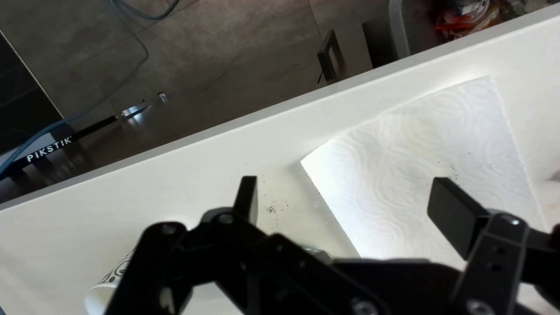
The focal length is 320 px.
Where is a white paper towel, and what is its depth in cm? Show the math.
Location: (442, 136)
Endpoints: (343, 228), (515, 144)
Apparent size = √((515 − 343)² + (228 − 144)²) = 191 px
True size ≈ 17.7 cm
Distance from the camera = focal length × true size / apparent size = 320 × 17.7 / 191 = 29.7 cm
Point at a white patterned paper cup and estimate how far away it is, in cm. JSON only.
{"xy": [99, 293], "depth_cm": 31.2}
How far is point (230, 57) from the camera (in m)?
1.121
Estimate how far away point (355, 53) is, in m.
0.531
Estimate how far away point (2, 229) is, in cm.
47.7
